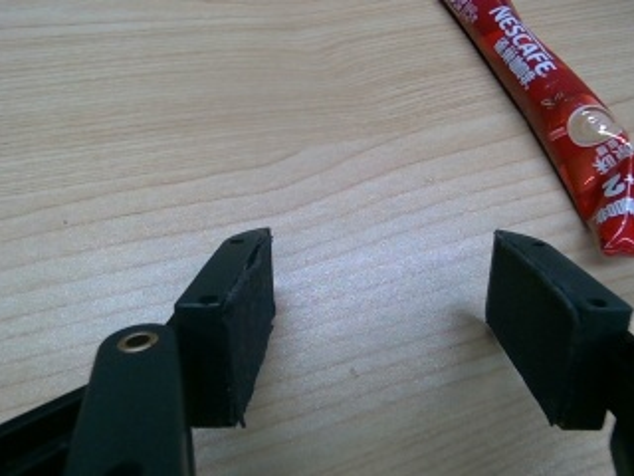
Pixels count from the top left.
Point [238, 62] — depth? 16.1 centimetres.
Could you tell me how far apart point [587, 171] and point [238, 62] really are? 12.4 centimetres.
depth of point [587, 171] 12.3 centimetres.
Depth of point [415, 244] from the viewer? 12.3 centimetres.
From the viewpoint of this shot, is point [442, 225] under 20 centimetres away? Yes.
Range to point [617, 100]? 15.3 centimetres.
